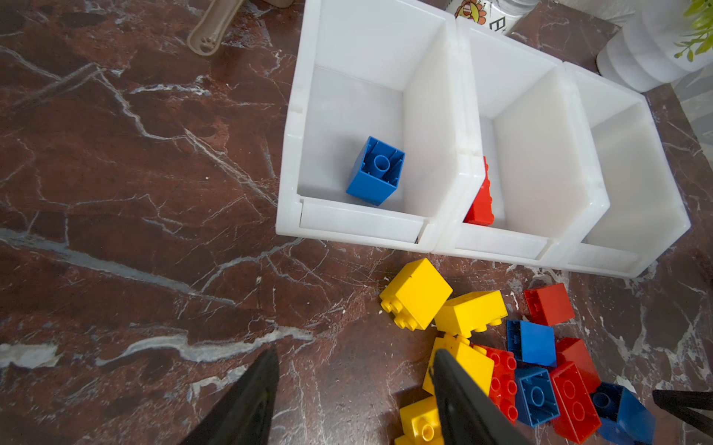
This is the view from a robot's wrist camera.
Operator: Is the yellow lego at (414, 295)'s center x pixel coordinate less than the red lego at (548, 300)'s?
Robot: Yes
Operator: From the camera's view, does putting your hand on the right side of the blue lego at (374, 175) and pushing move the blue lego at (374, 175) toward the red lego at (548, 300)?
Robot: No
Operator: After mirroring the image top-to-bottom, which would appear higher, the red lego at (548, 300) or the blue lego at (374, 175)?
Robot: The red lego
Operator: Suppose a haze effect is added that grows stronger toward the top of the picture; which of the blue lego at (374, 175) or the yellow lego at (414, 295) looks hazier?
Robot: The blue lego
